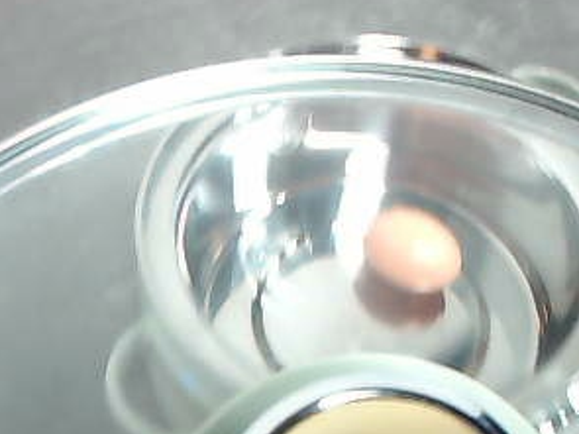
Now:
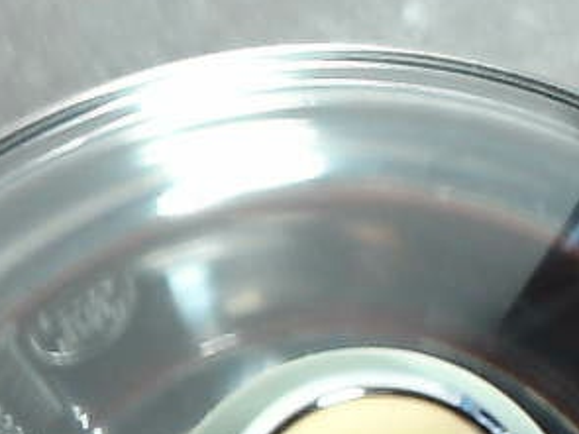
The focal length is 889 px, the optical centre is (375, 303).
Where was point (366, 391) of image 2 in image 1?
moved
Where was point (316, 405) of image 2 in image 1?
moved
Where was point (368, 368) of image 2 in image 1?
moved
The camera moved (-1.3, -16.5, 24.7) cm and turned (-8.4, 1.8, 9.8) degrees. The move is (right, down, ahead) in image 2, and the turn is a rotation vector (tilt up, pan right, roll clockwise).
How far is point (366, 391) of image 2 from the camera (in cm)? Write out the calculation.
Same point in image 1: it moved, so can't triangulate
Depth ≈ 10.9 cm
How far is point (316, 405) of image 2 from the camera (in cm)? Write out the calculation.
Same point in image 1: it moved, so can't triangulate
Depth ≈ 10.8 cm
